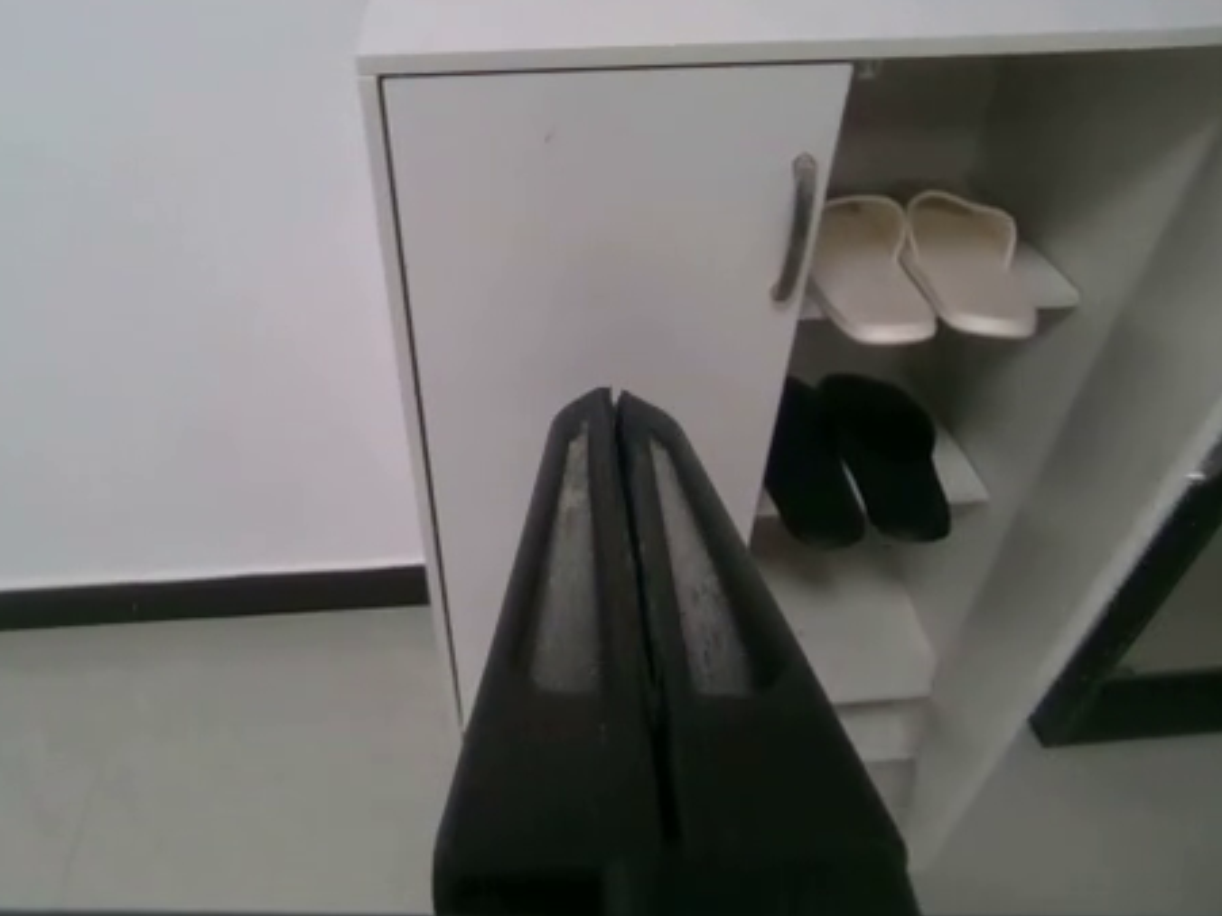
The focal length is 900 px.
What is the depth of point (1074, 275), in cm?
63.6
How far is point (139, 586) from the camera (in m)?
1.023
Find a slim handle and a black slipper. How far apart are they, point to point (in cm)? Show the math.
Slim handle: pixel (806, 161), depth ≈ 46.3 cm
Black slipper: pixel (879, 424), depth ≈ 79.4 cm
Difference across the image ≈ 20.4 cm
Depth difference = 79.4 - 46.3 = 33.1 cm
Distance = sqrt(difference across the image^2 + depth difference^2) = sqrt(20.4^2 + 33.1^2) = 38.9 cm
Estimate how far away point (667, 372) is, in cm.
55.2
